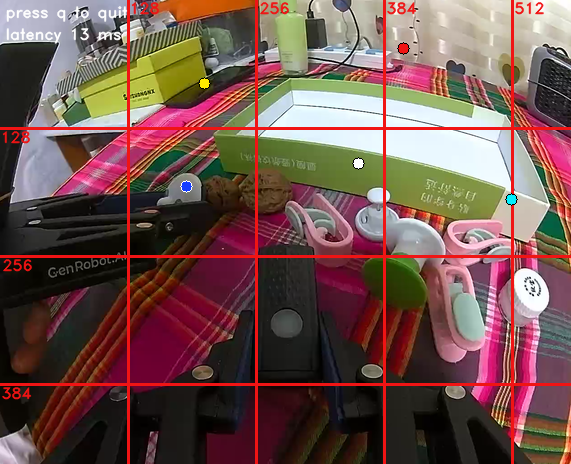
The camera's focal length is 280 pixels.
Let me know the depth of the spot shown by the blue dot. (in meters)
About 0.17 m
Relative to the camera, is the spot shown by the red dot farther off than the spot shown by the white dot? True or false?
True
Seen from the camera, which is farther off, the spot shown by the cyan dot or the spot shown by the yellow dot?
The spot shown by the yellow dot
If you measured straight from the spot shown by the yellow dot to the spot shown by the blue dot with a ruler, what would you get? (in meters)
About 0.33 m
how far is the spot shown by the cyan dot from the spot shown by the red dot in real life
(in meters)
About 0.53 m
